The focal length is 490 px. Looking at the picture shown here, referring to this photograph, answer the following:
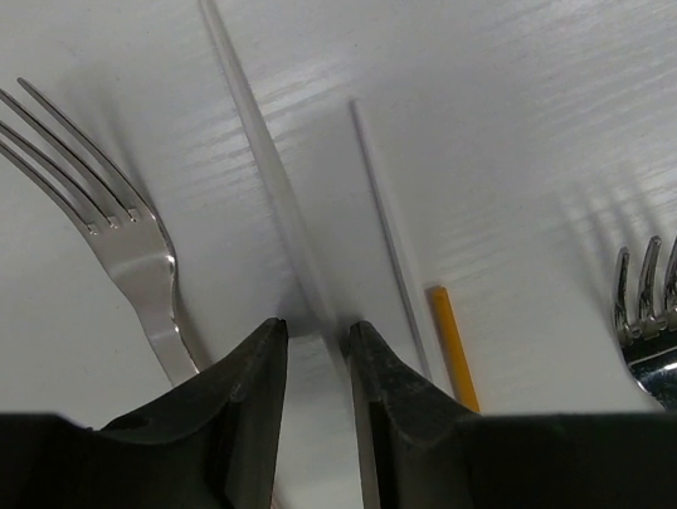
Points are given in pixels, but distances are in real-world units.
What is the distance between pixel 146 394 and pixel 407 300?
9.6cm

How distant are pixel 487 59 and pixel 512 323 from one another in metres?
0.072

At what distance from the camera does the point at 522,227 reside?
13.2cm

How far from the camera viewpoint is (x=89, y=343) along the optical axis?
16.1 cm

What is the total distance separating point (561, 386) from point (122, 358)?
14.1 centimetres

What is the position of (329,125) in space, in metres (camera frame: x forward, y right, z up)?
(0.127, -0.002, 0.033)

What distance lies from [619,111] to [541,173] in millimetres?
22

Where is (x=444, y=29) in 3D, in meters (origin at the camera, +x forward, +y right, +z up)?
(0.116, 0.025, 0.053)

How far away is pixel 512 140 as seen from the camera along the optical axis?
0.124 m

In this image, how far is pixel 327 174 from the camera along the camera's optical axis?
0.132 m

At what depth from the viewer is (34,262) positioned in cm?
15.1

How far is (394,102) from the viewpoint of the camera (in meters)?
0.123

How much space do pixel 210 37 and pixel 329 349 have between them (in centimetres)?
9.3

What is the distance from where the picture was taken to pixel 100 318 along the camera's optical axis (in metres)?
0.157

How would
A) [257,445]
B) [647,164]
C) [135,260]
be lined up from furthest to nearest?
[135,260]
[647,164]
[257,445]

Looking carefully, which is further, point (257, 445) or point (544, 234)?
point (544, 234)

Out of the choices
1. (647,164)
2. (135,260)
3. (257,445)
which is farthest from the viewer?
(135,260)

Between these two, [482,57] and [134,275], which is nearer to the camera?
[482,57]

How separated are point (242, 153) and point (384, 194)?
0.130 ft

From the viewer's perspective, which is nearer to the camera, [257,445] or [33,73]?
[257,445]

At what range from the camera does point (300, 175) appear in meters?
0.133

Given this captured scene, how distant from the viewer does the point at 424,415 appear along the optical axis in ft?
0.246

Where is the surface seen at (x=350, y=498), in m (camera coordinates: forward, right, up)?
(0.175, 0.004, -0.088)
